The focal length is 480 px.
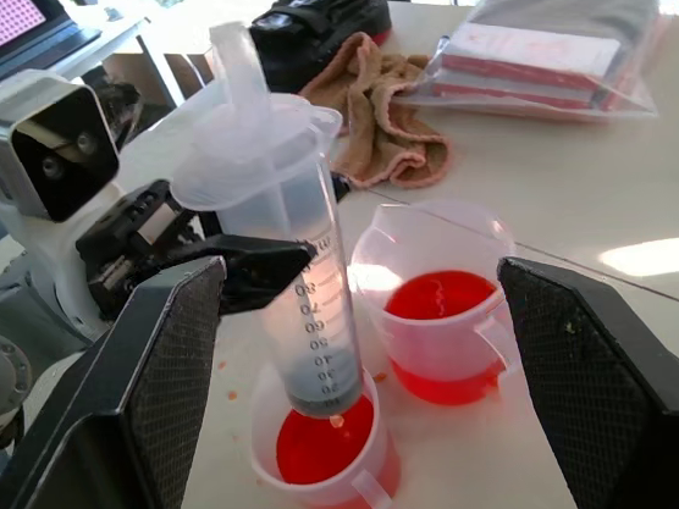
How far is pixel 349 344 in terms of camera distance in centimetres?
20.8

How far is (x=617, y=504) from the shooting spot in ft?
0.22

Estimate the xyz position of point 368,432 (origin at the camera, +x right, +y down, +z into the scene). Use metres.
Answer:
(0.017, 0.101, 0.276)

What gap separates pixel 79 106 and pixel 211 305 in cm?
12.7

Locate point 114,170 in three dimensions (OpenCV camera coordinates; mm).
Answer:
(-92, -35, 191)

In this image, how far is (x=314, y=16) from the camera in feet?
2.06

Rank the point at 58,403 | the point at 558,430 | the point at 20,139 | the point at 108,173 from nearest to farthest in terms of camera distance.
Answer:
the point at 58,403, the point at 558,430, the point at 20,139, the point at 108,173

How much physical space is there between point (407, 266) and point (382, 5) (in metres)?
0.53

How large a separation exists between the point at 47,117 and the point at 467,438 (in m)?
0.29

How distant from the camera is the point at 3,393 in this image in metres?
0.22

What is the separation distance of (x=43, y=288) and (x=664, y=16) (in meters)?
0.63

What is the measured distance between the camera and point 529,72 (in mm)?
470

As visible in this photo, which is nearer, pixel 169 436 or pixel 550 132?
pixel 169 436

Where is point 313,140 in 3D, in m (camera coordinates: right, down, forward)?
(-0.008, -0.035, 0.147)

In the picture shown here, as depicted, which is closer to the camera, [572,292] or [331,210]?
[572,292]

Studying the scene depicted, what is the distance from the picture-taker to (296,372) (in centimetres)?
20.7

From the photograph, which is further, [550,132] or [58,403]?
[550,132]

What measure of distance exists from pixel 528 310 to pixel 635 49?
0.49 m

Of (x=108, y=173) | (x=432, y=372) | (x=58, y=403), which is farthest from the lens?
(x=432, y=372)

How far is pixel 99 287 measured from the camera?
176mm

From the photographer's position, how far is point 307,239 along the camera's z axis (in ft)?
0.54

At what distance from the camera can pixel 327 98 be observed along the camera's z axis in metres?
0.64

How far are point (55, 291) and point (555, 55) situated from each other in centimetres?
48.3
